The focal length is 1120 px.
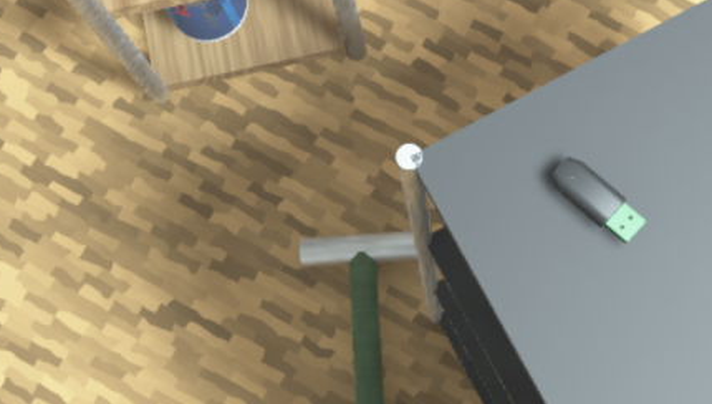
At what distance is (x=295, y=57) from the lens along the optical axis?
105.8cm

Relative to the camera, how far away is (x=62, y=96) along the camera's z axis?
1.088 metres

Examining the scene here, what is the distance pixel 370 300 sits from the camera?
991mm

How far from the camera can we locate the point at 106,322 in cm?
103.3

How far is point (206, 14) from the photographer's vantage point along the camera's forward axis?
1004mm

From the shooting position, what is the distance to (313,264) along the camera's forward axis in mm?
1009

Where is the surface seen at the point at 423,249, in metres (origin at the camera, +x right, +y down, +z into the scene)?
(0.040, 0.028, 0.660)

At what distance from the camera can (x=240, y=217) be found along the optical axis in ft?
3.426

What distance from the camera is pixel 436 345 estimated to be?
1001 mm

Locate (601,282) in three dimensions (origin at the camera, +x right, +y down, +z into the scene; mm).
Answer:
(103, 33, 464)
